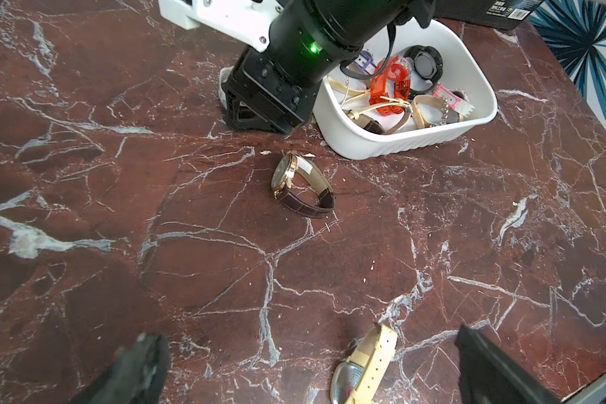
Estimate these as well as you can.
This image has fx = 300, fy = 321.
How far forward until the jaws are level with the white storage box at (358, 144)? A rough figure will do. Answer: It's 22 centimetres.
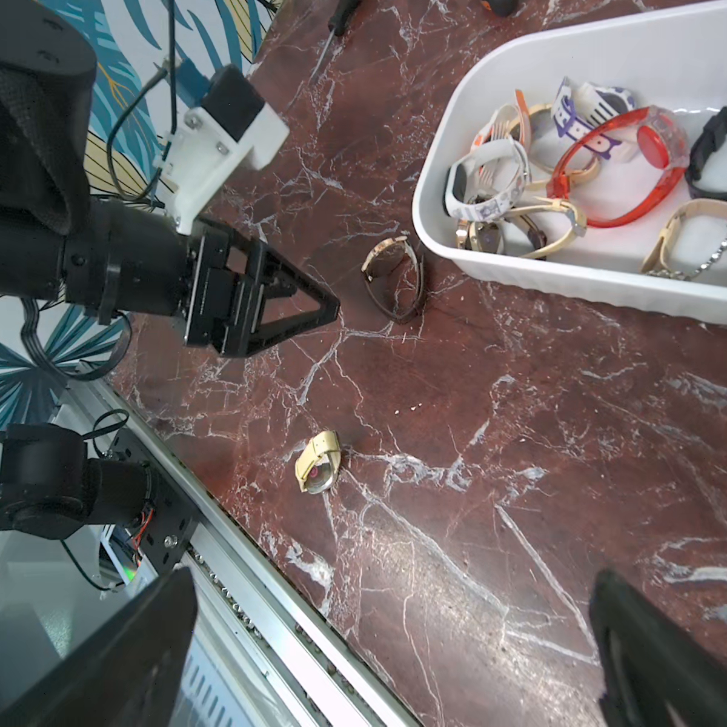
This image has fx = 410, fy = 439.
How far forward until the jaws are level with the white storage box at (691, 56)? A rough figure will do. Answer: It's 25 centimetres.
